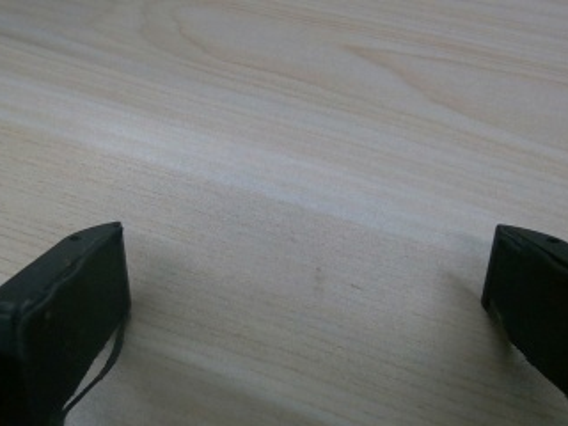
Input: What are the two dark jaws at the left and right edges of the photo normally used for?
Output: Gripping and holding objects
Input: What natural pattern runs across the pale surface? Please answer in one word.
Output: Woodgrain
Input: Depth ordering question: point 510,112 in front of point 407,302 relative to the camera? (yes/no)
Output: no
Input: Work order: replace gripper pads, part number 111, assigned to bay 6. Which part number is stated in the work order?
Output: The work order states part number 111.
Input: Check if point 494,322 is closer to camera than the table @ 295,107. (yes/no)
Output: yes
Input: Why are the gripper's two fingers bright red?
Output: They are not red; they are black.
